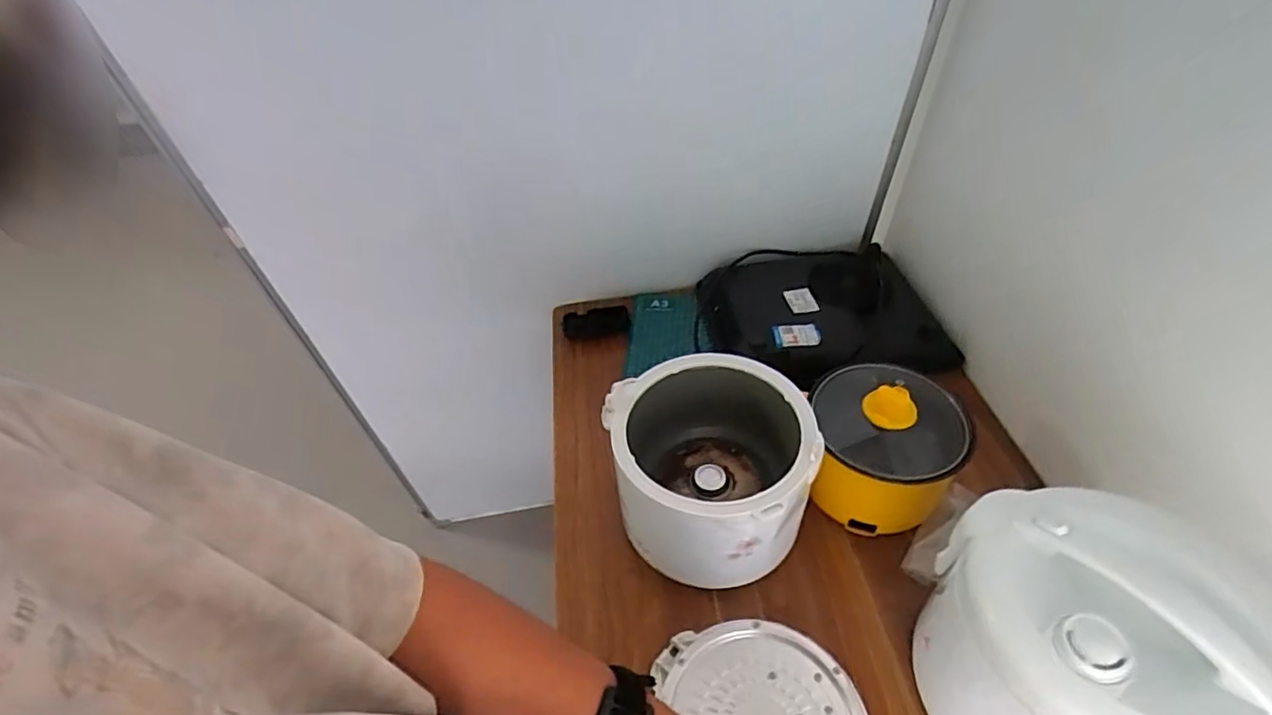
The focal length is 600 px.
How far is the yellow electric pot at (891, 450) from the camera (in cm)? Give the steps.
Edges: (885, 364), (885, 535)
Physical size ≈ 19.5 cm
Apparent size = 535 − 364 = 171 px
Distance = focal length × physical size ÷ apparent size = 600 × 19.5 ÷ 171 = 68.4 cm
